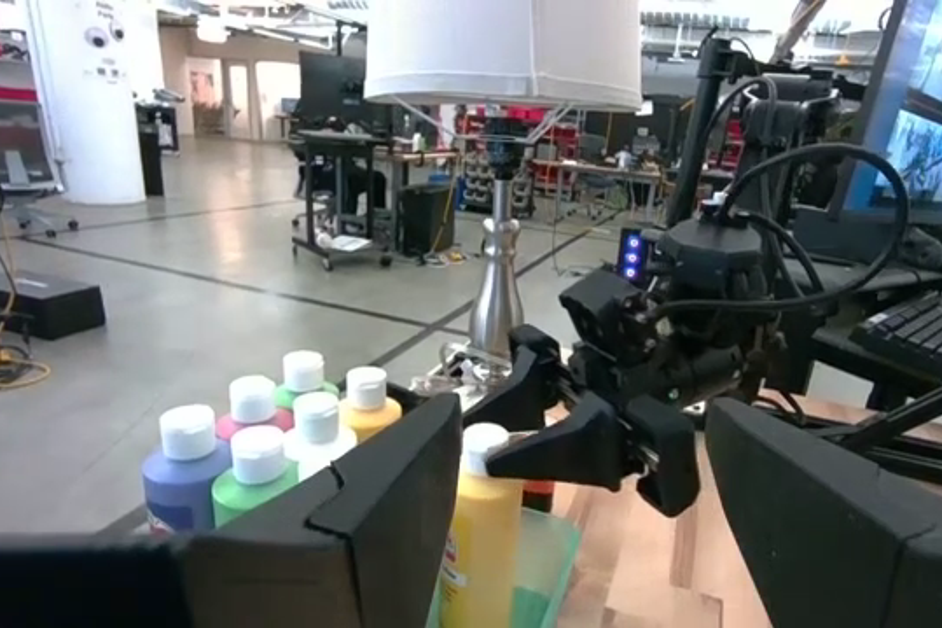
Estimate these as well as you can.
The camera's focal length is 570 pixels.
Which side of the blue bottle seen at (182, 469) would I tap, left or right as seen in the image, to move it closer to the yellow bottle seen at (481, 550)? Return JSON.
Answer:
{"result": "left"}
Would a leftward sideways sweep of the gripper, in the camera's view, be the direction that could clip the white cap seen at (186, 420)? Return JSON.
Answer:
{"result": "yes"}
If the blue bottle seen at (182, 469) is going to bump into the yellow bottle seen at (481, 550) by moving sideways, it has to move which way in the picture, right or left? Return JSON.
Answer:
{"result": "right"}
